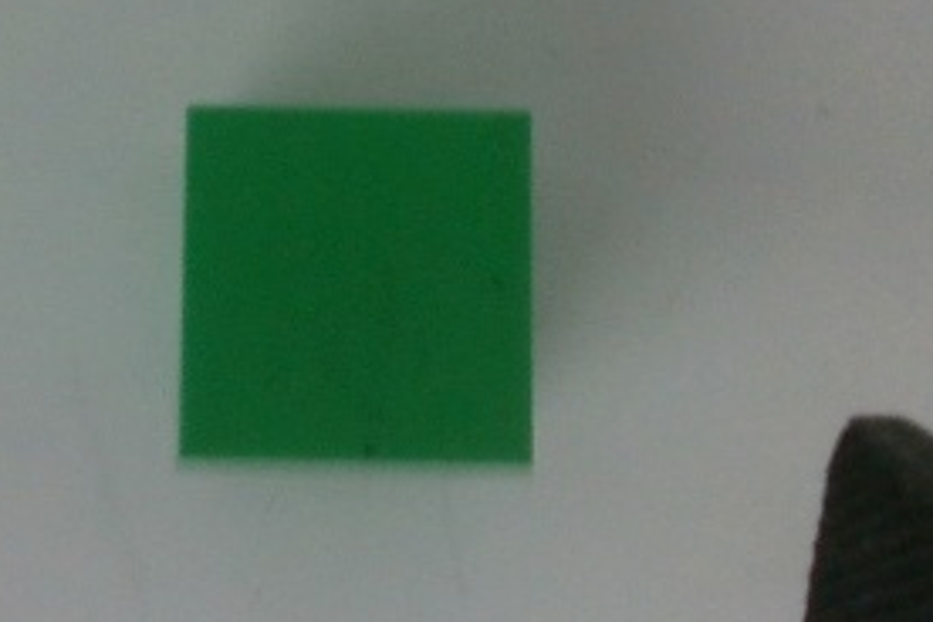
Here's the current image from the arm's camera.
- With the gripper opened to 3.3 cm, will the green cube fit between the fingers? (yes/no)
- no
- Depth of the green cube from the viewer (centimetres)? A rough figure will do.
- Around 22 cm.
